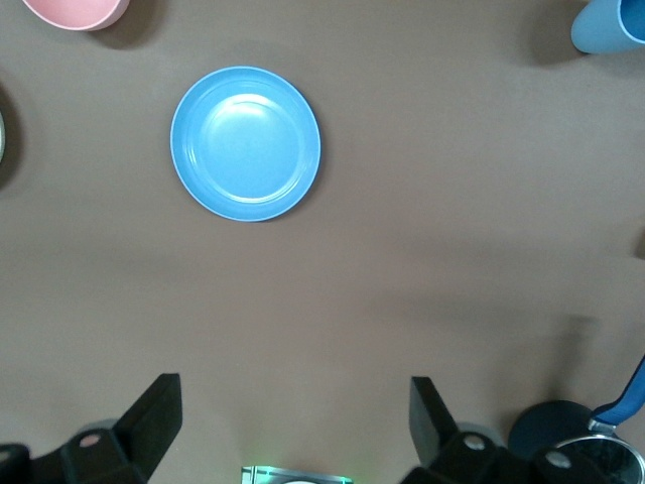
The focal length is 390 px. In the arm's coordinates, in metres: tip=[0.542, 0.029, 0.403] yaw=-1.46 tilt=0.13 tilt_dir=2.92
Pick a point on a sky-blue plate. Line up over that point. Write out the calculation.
Sky-blue plate: at (244, 144)
Going straight down, the gripper lands at: (326, 219)
Offset right in the picture ≈ -0.109 m
Offset up in the picture ≈ 0.105 m
Picture right, in the arm's axes = (cos(yaw), sin(yaw)) = (cos(-1.46), sin(-1.46)) = (0.111, -0.994)
Picture up, in the arm's axes = (-sin(yaw), cos(yaw)) = (0.994, 0.111)
Move = offset right × picture right + offset up × picture up = -0.109 × (0.111, -0.994) + 0.105 × (0.994, 0.111) = (0.092, 0.120) m
Target = tip + move = (0.542, 0.029) + (0.092, 0.120) = (0.634, 0.149) m
Length of the move = √(0.092² + 0.120²) = 0.151 m
Lined up before the move (within 0.02 m)? 0.151 ≥ 0.02, so no
